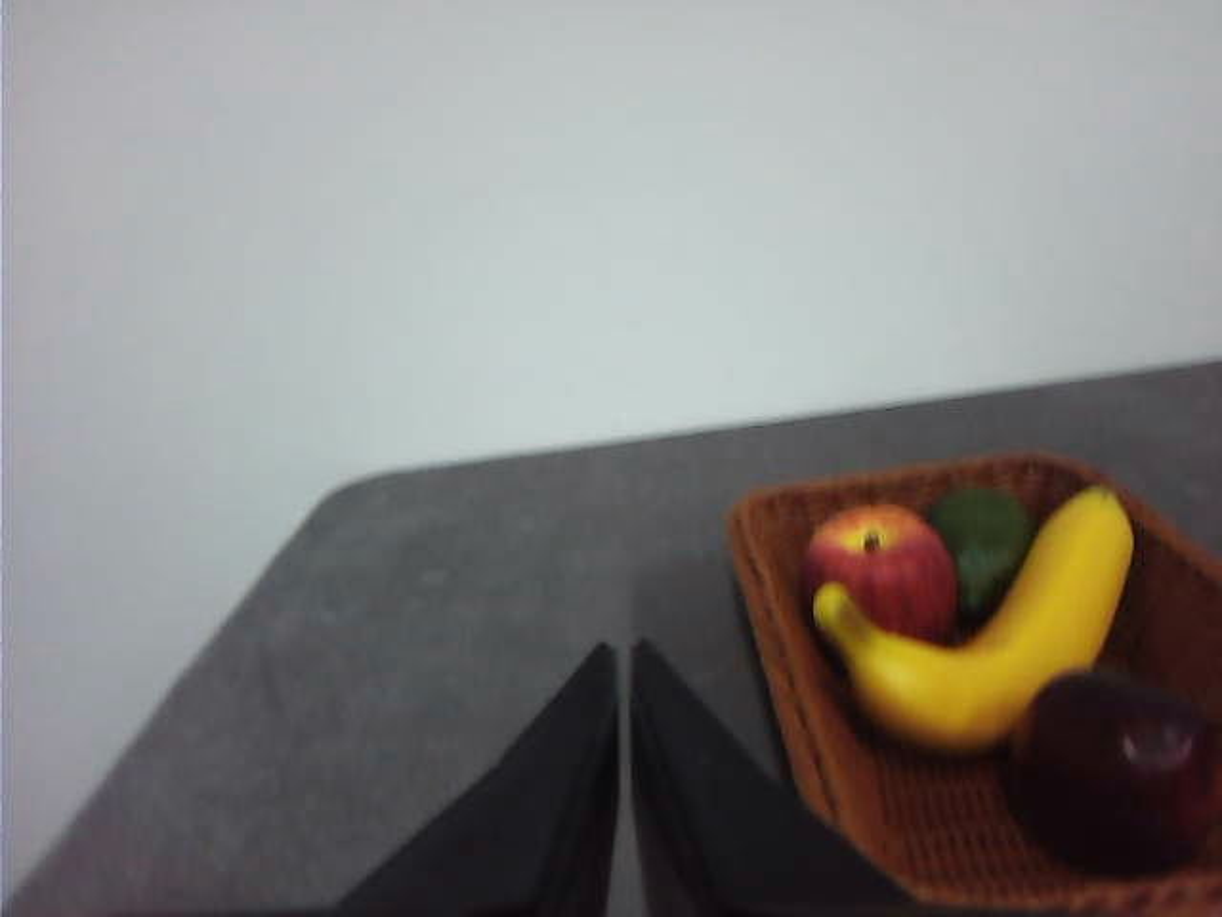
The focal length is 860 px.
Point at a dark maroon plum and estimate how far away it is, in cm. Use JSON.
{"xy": [1114, 767], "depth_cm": 27.2}
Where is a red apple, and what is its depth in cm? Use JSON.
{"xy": [881, 572], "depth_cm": 37.4}
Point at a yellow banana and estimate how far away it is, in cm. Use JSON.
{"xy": [1003, 621], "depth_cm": 36.5}
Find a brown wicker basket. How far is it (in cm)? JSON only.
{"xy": [917, 803], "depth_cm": 33.1}
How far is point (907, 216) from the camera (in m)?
0.70
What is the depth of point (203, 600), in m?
0.80
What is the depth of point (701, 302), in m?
0.72
